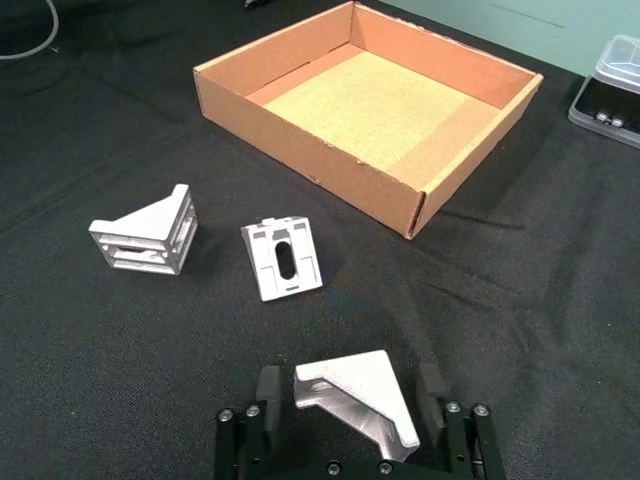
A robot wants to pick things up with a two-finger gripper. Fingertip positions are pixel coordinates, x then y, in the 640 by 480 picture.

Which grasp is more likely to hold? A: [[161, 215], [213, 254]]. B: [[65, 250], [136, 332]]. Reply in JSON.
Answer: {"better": "A", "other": "slips"}

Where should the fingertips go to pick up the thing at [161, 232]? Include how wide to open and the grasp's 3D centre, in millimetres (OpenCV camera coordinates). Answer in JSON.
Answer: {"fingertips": [[84, 263], [216, 217]], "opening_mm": 76, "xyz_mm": [-95, -1, 227]}

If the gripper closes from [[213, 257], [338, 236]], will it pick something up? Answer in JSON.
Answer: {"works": true}

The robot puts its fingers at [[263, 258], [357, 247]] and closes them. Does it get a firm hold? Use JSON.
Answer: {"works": false, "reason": "finger_hits_object"}

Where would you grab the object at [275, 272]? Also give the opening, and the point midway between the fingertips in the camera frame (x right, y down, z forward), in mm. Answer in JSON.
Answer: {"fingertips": [[235, 278], [331, 257]], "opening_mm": 56, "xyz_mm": [-19, 15, 223]}

